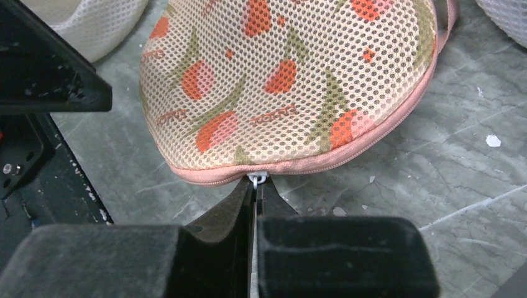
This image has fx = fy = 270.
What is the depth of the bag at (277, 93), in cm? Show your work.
Physical size ~ 15.6 cm
Edge pixels: (140, 93), (423, 93)
Size in the image = 423 - 140 = 283 px
Distance from the camera = focal length * physical size / size in the image = 270 * 15.6 / 283 = 14.9 cm
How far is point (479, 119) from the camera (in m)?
0.155
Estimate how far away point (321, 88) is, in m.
0.127
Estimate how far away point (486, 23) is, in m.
0.165
